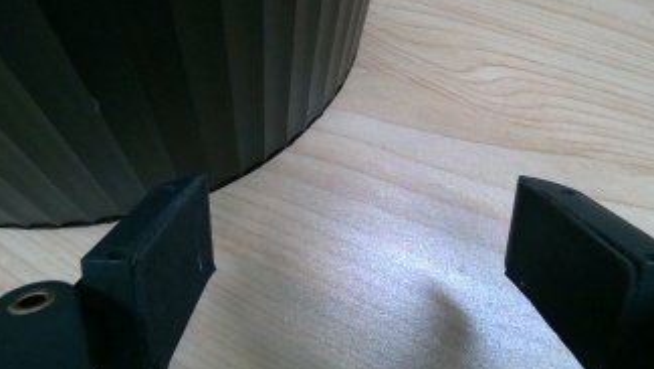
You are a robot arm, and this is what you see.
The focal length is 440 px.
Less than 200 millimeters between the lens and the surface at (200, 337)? Yep.
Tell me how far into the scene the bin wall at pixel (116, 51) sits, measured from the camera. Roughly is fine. Roughly 7 centimeters.
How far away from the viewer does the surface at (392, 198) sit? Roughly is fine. Roughly 13 centimeters.
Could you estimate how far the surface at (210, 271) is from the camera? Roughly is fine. Roughly 10 centimeters.
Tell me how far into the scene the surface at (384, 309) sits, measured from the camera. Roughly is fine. Roughly 11 centimeters.
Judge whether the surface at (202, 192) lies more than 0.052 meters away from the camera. Yep.
